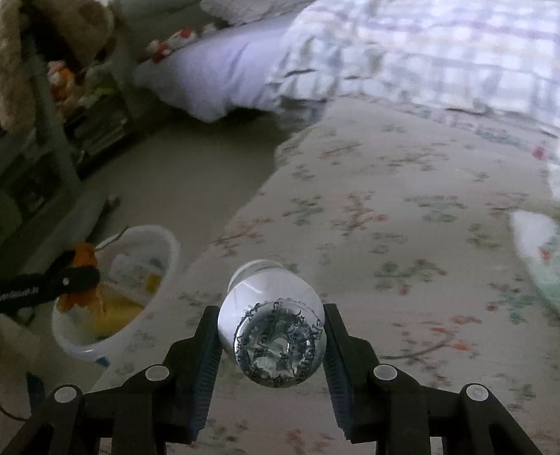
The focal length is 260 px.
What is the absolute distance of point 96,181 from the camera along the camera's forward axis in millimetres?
1259

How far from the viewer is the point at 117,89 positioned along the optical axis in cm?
125.7

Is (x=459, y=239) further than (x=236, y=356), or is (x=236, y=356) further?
(x=459, y=239)

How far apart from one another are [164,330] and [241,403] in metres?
0.09

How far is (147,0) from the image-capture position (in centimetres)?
112.5

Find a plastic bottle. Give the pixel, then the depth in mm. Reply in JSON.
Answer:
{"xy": [270, 321], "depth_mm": 88}

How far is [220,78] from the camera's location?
2.688ft

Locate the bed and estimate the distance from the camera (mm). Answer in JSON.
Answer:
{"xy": [396, 241], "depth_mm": 229}

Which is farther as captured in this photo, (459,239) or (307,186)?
(307,186)

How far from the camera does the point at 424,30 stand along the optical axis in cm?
31.2

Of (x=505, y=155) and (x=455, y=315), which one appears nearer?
(x=455, y=315)

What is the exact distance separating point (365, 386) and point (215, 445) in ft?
0.44

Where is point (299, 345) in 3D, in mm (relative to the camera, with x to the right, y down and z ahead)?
(6, 35, 87)

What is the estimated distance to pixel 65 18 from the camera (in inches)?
22.38

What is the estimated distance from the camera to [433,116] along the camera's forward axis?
335mm

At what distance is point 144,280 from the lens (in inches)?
13.63

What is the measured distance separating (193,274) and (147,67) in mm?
1293

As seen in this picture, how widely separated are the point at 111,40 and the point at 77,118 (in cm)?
43.4

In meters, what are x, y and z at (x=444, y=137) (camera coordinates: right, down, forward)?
(0.192, -0.104, 0.306)
